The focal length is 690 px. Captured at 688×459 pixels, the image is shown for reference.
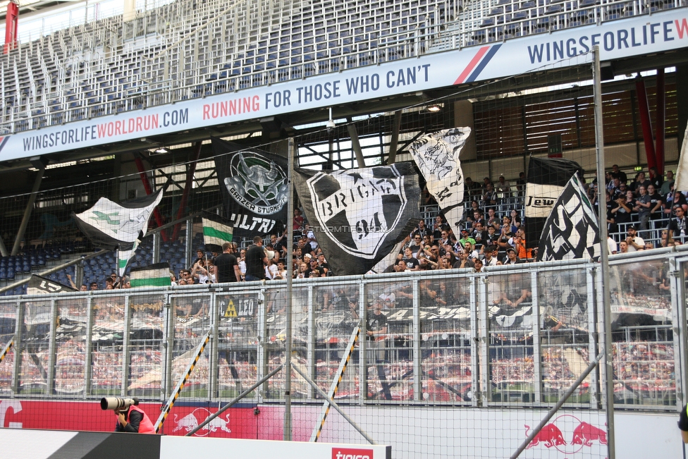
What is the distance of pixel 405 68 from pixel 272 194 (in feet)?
24.8

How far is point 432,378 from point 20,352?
684 centimetres

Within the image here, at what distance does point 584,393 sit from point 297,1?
51.0 feet

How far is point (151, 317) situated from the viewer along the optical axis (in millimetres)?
9820

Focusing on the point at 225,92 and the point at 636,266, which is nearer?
the point at 636,266

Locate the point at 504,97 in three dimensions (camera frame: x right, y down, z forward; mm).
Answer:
(3500, -2877, 15156)

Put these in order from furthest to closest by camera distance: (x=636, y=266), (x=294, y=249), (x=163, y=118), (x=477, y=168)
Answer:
(x=477, y=168)
(x=163, y=118)
(x=294, y=249)
(x=636, y=266)

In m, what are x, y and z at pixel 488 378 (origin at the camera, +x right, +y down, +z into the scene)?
(1.58, 1.63, 7.59)

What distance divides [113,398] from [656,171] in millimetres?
12586

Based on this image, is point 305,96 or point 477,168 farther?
point 477,168

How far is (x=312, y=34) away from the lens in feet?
58.7

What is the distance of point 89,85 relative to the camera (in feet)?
69.1

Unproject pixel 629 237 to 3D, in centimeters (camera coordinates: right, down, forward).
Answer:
(465, 13, 1133)

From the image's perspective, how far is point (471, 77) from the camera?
564 inches

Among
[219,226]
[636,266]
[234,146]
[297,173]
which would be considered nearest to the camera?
[636,266]

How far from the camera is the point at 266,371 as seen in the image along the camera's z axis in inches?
344

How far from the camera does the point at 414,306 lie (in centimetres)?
806

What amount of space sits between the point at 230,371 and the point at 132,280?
2.68 m

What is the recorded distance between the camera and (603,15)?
13500 mm

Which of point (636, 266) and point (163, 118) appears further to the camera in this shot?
point (163, 118)

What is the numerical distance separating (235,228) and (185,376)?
2139mm

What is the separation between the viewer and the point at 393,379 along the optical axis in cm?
805

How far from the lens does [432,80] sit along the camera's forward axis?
14.7 meters
